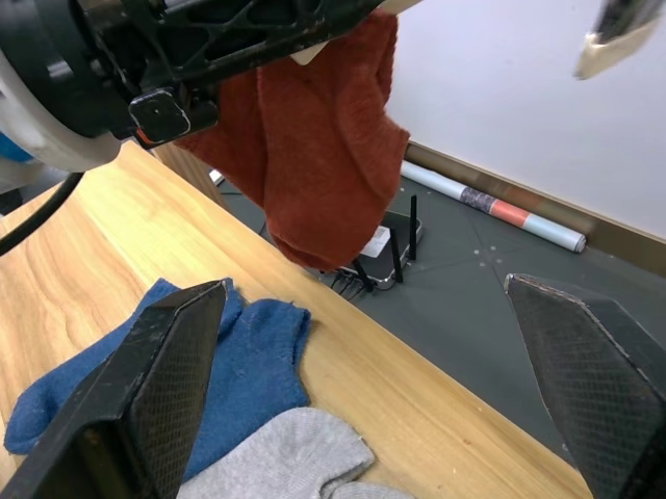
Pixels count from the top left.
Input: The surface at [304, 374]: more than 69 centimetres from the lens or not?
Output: Nope.
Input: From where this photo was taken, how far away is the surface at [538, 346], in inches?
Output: About 3.5 inches.
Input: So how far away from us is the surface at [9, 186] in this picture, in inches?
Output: About 5.2 inches.
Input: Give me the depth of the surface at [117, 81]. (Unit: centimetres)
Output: About 11.1 centimetres.
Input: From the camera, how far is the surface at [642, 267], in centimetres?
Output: About 93.0 centimetres.
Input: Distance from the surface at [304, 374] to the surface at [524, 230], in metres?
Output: About 0.966 metres.
